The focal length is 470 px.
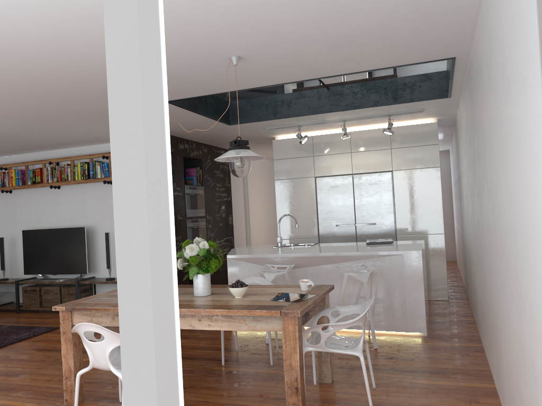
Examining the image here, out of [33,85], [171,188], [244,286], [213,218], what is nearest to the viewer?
[171,188]

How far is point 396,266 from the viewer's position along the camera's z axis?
187 inches

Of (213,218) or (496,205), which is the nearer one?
(496,205)

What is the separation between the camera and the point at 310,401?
3.28 metres

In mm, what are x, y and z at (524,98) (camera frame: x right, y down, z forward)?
(899, -373, 1666)

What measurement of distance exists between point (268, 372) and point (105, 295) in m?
1.48

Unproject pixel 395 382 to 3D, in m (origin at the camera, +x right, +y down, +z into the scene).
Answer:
(0.94, 1.36, 3.54)

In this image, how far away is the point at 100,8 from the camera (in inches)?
101

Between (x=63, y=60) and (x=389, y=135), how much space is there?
4548 mm

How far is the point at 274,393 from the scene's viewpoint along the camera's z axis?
3.46m

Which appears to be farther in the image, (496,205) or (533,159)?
(496,205)

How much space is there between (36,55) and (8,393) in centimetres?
265

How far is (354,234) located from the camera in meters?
6.81

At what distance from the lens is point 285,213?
715 cm

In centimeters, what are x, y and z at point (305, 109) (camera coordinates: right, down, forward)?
(43, -116, 577)

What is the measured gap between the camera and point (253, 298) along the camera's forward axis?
10.9 feet

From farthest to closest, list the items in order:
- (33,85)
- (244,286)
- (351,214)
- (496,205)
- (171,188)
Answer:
1. (351,214)
2. (33,85)
3. (244,286)
4. (496,205)
5. (171,188)

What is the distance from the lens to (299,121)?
6.19 m

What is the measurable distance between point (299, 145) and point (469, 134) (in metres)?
3.05

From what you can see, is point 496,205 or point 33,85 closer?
point 496,205

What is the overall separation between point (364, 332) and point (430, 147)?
3.97 metres

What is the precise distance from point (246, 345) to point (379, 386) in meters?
1.65

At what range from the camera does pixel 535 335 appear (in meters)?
1.73
